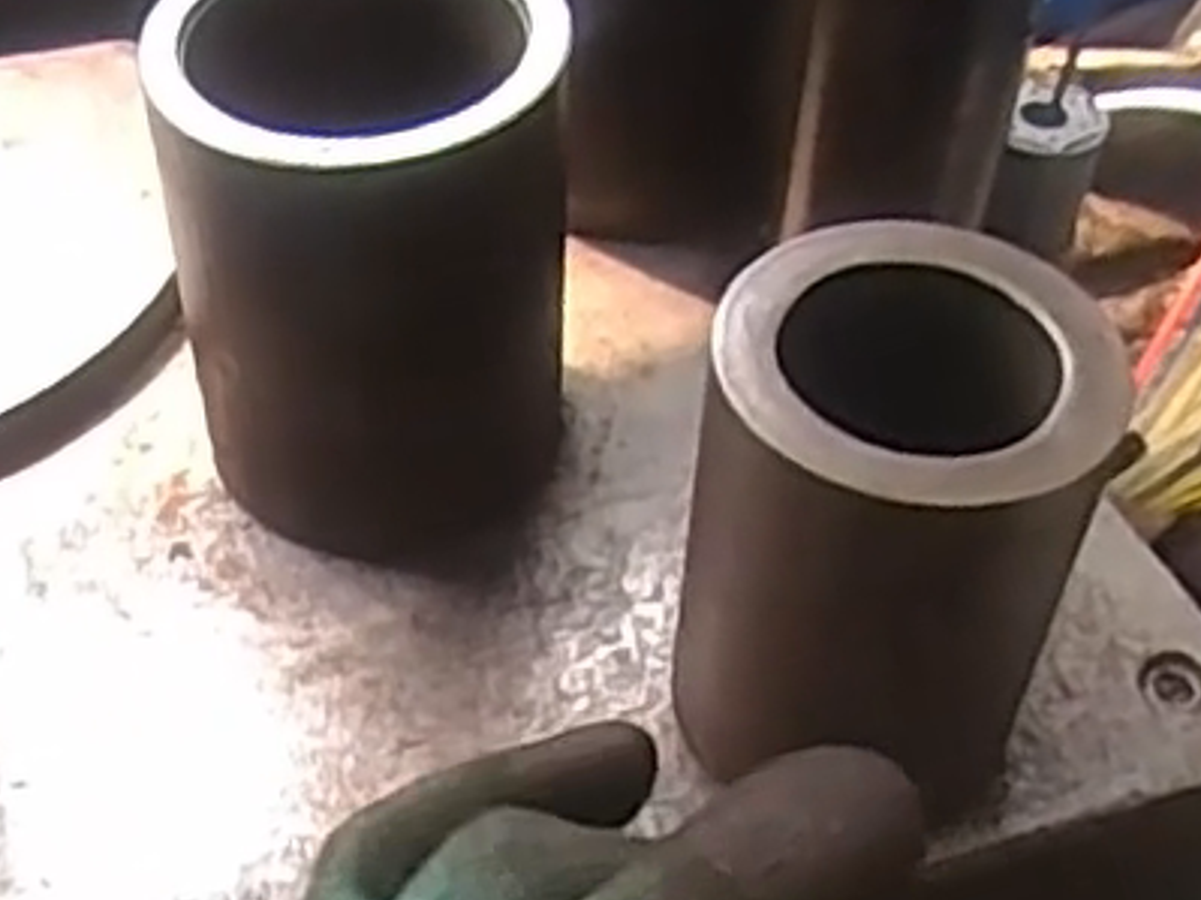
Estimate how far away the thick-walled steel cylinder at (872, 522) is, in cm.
41.4
